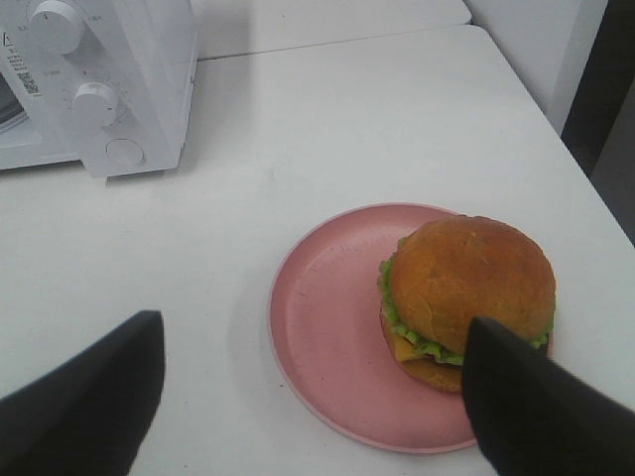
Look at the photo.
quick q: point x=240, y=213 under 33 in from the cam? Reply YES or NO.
YES.
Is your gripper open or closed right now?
It is open.
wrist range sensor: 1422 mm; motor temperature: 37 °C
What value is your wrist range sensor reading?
1422 mm
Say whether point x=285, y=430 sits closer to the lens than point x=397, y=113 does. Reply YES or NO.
YES.
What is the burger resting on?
The burger is resting on a pink plate.
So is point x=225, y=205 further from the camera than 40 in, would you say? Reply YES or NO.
NO.
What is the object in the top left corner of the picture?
It is a white appliance with round knobs on its front.
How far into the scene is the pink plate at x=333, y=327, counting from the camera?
15.2 in.
